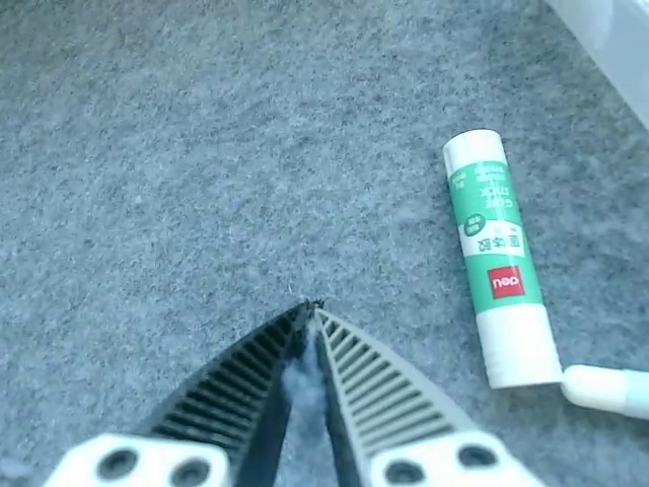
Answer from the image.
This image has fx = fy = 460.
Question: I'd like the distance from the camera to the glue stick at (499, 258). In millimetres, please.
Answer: 135 millimetres

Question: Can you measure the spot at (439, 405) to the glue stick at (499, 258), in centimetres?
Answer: 6.1 centimetres

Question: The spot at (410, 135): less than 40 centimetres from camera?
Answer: yes

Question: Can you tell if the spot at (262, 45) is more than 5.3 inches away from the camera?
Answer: yes

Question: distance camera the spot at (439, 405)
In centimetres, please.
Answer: 8.8 centimetres

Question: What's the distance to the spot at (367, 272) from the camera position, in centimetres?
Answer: 16.9 centimetres

